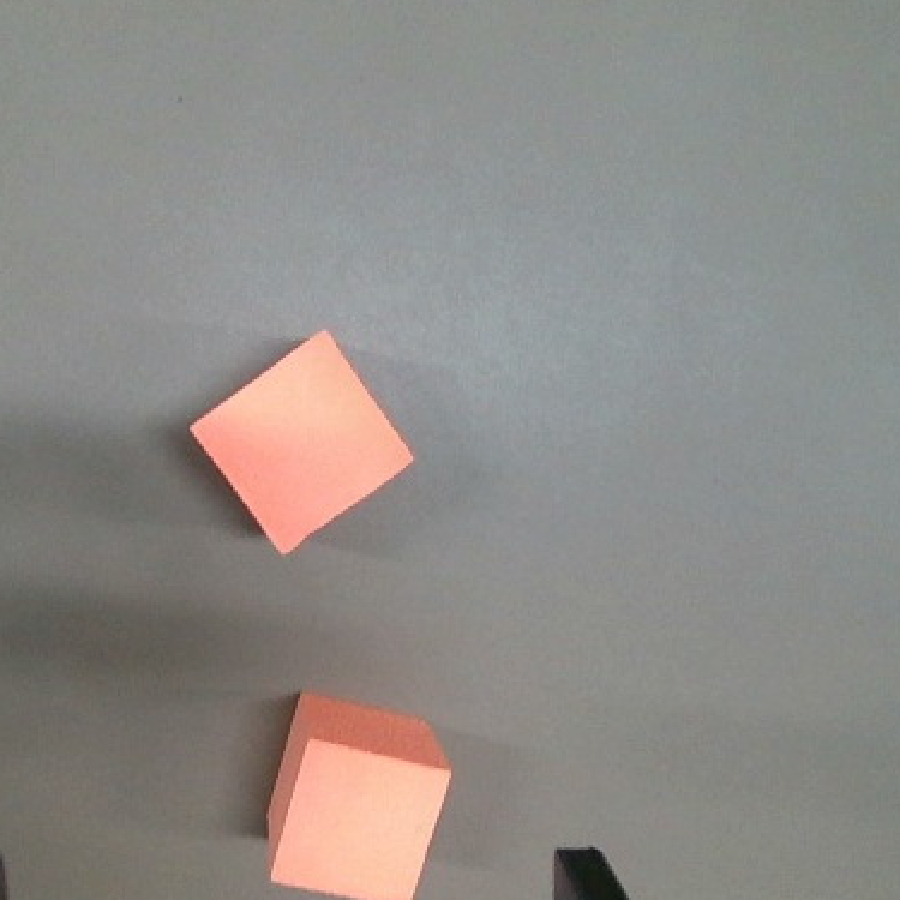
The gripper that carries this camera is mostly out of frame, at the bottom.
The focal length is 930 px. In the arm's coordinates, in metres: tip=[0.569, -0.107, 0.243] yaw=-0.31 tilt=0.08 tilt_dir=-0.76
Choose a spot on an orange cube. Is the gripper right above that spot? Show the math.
Orange cube: pixel (363, 781)
Where the gripper would land: (273, 579)
Gap right in the image: about 0.033 m
Gap up in the image: about -0.070 m
Image right, in the arm's axes = (cos(yaw), sin(yaw)) = (cos(-0.31), sin(-0.31)) = (0.952, -0.305)
Image up, in the arm's axes = (-sin(yaw), cos(yaw)) = (0.305, 0.952)
Move = gap right * image right + gap up * image up = 0.033 * (0.952, -0.305) + (-0.070) * (0.305, 0.952) = (0.010, -0.077) m
Target = tip + move = (0.569, -0.107) + (0.010, -0.077) = (0.579, -0.184) m
Length of the move = sqrt(0.010^2 + (-0.077)^2) = 0.078 m
Lined up (within 0.02 m)? 0.078 >= 0.02, so no
